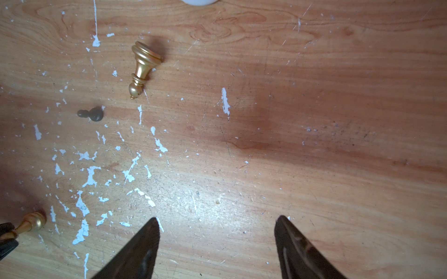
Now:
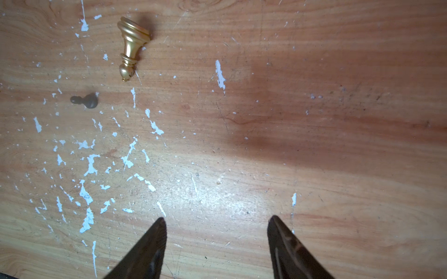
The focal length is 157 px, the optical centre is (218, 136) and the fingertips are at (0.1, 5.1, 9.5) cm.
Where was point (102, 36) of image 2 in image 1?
[113, 53]
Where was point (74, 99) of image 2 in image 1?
[80, 113]
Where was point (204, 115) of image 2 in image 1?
[208, 137]
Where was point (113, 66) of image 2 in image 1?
[121, 83]
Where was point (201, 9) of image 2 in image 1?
[211, 40]
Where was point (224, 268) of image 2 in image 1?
out of view
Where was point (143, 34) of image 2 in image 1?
[155, 58]
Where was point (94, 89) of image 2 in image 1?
[100, 103]
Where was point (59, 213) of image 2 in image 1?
[52, 223]
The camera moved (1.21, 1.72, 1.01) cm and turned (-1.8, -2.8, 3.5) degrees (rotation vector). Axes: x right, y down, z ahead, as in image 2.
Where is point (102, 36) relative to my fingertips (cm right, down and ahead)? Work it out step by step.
Same point in image 1: (113, 53)
Lens distortion: small
With the camera's turn undone = (113, 53) rotated by (1.8, 2.8, -3.5) degrees = (117, 56)
Parallax in y = 56 − 36 = 20 px
Pixels from centre = 56 − 136 = -80 px
Depth = (focal length × move down − pixels from centre × move ahead) / parallax = (157 × 1.72 − (-80) × 1.01) / 20 = (270.04 − (-80.8)) / 20 = 350.84 / 20 = 17.5 cm
Right of the camera ≈ -12.9 cm
Down from the camera ≈ -10.3 cm
Offset = (right, down, depth) − fingertips = (-12.9, -10.3, 17.5) − (0.1, 5.1, 9.5) = (-13.0, -15.4, 8.0) cm
Between the fingers? no
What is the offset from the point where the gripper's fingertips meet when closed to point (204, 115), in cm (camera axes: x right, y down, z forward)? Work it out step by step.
Same point in image 1: (208, 137)
Lens distortion: small
With the camera's turn undone = (208, 137) rotated by (1.8, 2.8, -3.5) degrees = (216, 132)
Parallax in y = 132 − 115 = 17 px
Pixels from centre = 132 − 136 = -4 px
Depth = (focal length × move down − pixels from centre × move ahead) / parallax = (157 × 1.72 − (-4) × 1.01) / 17 = (270.04 − (-4.04)) / 17 = 274.08 / 17 = 16.1 cm
Right of the camera ≈ -1.4 cm
Down from the camera ≈ -2.0 cm
Offset = (right, down, depth) − fingertips = (-1.4, -2.0, 16.1) − (0.1, 5.1, 9.5) = (-1.5, -7.1, 6.6) cm
Between the fingers? no
